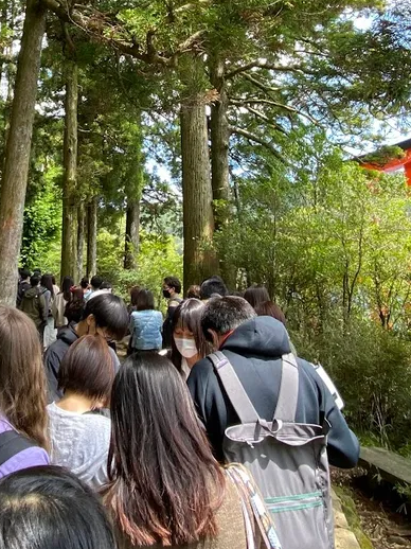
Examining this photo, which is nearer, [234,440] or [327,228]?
[234,440]

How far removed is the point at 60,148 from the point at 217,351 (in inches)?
526

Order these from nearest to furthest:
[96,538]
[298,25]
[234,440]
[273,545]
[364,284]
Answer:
[96,538] → [273,545] → [234,440] → [298,25] → [364,284]

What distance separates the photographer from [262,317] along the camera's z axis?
2.61 m

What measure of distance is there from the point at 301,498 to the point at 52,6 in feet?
16.4

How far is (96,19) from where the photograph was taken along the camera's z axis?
16.2 ft

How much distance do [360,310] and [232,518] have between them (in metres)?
6.05

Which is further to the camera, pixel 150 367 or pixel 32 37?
pixel 32 37

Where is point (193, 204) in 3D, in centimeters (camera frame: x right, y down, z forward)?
(-22, -114, 933)

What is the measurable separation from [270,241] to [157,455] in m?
6.70

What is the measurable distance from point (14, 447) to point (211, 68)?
439 cm

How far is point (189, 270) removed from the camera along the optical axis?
9.20 metres

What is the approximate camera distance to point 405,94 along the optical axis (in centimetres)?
650

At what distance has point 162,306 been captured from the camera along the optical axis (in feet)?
53.5

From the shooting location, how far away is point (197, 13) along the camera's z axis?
4489 millimetres

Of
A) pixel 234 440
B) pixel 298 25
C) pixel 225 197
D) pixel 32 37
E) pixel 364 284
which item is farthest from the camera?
pixel 225 197

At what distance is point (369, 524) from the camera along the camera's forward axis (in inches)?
198

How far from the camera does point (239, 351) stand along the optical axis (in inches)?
106

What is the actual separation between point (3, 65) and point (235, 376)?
11.9 meters

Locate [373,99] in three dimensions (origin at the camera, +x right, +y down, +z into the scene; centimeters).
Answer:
(183, -198, 671)

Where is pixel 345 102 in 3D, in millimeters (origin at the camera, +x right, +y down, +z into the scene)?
(2023, -2568, 8832)

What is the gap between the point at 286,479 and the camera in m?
2.46

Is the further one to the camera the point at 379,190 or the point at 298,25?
the point at 379,190
